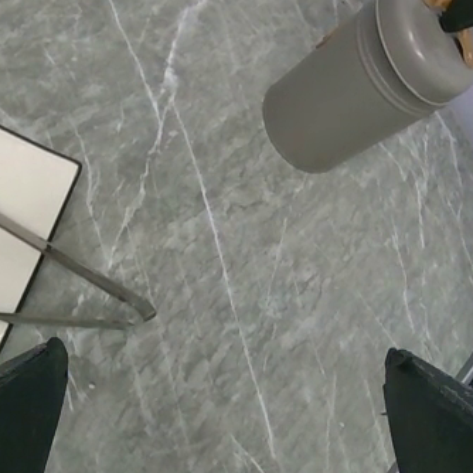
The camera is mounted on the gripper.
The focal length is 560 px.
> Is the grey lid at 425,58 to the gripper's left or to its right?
Right.
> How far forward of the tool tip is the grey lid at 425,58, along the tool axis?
32.6 centimetres.
